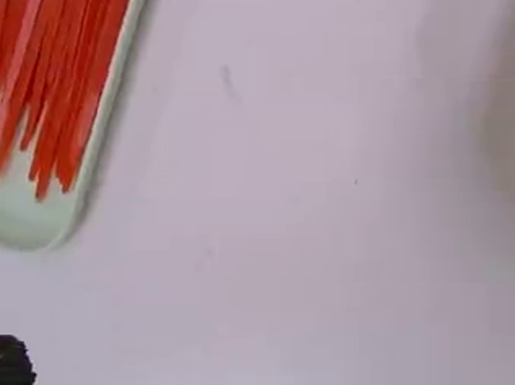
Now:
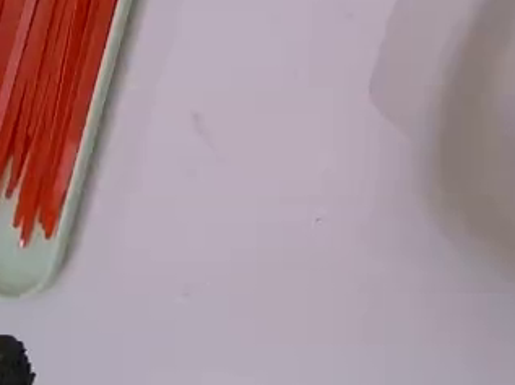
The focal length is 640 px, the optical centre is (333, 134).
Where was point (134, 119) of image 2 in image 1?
[158, 71]
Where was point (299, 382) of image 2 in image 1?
[323, 347]
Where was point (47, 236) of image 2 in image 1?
[64, 190]
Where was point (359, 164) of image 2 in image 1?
[395, 127]
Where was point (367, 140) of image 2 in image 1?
[405, 102]
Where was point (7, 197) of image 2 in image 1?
[22, 148]
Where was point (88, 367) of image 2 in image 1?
[103, 326]
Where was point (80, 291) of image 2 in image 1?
[97, 248]
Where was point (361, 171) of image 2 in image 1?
[397, 133]
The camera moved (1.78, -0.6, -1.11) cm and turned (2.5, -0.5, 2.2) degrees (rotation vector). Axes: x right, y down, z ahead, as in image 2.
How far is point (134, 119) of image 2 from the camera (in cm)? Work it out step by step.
Same point in image 1: (158, 71)
Lens distortion: small
With the camera's turn undone = (158, 71) rotated by (-2.5, 0.5, -2.2) degrees = (163, 106)
Parallax in x = 163 - 134 = 29 px
Pixels from centre = 163 - 333 = -170 px
Depth = (focal length × move right - pixels from centre × move ahead) / parallax = (640 × 1.78 - (-170) × (-1.11)) / 29 = (1139.2 - 188.7) / 29 = 950.5 / 29 = 32.8 cm
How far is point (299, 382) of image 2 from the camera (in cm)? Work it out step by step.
Same point in image 1: (323, 347)
Lens distortion: small
With the camera's turn undone = (323, 347) rotated by (-2.5, 0.5, -2.2) degrees = (337, 379)
Parallax in x = 337 - 299 = 38 px
Pixels from centre = 337 - 333 = 4 px
Depth = (focal length × move right - pixels from centre × move ahead) / parallax = (640 × 1.78 - 4 × (-1.11)) / 38 = (1139.2 - (-4.44)) / 38 = 1143.64 / 38 = 30.1 cm
